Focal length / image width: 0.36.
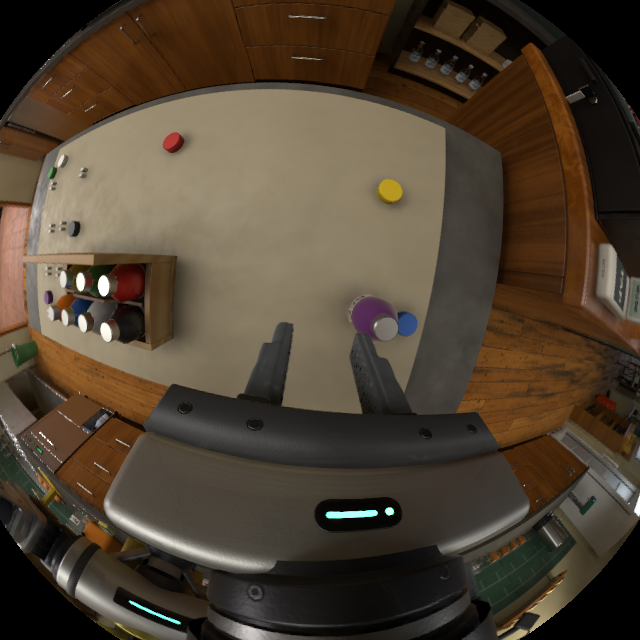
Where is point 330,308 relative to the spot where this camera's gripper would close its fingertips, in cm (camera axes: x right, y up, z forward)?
(1.1, 2.8, 11.9)

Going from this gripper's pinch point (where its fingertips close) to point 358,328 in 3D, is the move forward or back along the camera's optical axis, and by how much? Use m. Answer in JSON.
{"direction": "forward", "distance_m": 0.055}

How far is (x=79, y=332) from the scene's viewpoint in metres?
0.26

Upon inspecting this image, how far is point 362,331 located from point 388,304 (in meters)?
0.04

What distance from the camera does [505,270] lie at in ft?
0.92

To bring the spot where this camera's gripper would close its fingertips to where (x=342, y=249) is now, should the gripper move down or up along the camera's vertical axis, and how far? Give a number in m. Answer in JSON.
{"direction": "up", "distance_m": 0.096}

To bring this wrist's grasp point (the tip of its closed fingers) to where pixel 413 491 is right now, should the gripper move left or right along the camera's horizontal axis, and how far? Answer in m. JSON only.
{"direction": "right", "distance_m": 0.020}

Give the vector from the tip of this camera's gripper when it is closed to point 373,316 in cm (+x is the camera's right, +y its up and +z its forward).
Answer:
(4.4, 1.7, 4.0)

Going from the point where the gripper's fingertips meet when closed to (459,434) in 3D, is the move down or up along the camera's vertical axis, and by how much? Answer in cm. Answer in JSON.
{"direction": "down", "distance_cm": 2.4}

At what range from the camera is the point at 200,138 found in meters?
0.21

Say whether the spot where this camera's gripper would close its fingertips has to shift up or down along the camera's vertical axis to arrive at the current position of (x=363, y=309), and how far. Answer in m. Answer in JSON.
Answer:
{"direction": "up", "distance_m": 0.023}

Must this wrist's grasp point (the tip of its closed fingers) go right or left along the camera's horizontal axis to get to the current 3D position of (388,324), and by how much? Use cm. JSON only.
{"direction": "right", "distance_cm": 5.5}

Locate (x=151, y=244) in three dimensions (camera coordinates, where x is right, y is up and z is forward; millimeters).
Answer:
(-230, 103, 239)

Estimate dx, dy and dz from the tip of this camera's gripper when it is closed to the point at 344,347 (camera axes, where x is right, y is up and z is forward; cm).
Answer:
(2.9, -2.1, 13.1)

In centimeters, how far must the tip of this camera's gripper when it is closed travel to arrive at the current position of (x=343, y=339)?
13.2

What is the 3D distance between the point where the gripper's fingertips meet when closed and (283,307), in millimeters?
128

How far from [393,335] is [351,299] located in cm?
8.5

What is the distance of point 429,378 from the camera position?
31.0 cm

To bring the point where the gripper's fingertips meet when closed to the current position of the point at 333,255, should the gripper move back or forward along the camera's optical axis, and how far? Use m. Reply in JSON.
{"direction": "forward", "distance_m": 0.105}
